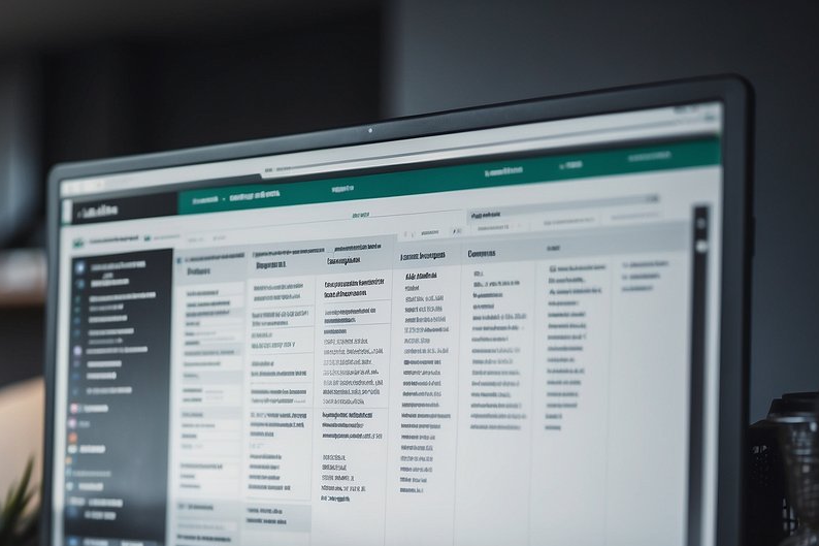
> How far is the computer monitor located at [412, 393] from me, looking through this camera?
~103.8 cm.
